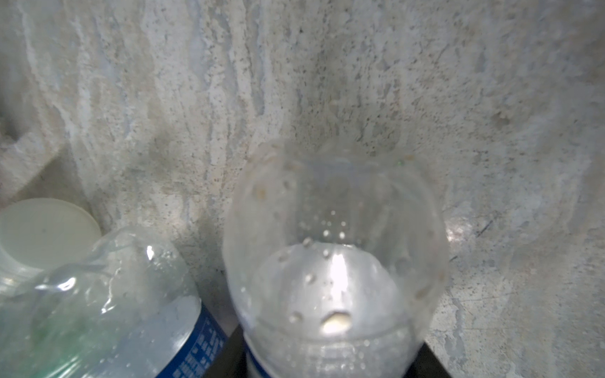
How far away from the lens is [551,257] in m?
0.087

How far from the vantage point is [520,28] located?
73 mm

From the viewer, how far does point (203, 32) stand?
102mm

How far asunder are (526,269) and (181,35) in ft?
0.559

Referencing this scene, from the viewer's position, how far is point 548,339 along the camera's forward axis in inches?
3.75

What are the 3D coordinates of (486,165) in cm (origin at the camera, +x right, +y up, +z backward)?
(7.0, 0.8, -8.5)

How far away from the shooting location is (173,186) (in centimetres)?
12.6

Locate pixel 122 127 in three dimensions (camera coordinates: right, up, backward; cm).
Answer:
(-8.8, 2.8, -12.5)

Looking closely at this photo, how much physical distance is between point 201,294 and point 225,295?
0.015m

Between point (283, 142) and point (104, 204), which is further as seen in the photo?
point (104, 204)

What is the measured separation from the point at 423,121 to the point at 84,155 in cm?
16.8

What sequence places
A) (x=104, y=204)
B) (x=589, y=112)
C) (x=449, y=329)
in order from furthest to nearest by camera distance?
(x=104, y=204), (x=449, y=329), (x=589, y=112)

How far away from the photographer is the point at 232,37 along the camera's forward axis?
99mm

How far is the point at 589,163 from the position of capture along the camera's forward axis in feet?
0.250

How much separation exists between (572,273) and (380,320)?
3.09 inches

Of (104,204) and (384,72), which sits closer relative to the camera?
(384,72)

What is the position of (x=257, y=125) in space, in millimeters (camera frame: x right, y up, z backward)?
(-19, 26, -106)

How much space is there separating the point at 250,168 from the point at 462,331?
0.119 metres

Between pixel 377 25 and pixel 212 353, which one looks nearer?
pixel 377 25

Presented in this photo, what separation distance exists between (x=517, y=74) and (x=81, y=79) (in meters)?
0.188

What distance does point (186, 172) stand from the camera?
12.2cm

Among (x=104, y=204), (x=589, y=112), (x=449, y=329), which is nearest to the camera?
(x=589, y=112)

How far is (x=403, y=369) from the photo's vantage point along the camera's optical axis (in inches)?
2.77
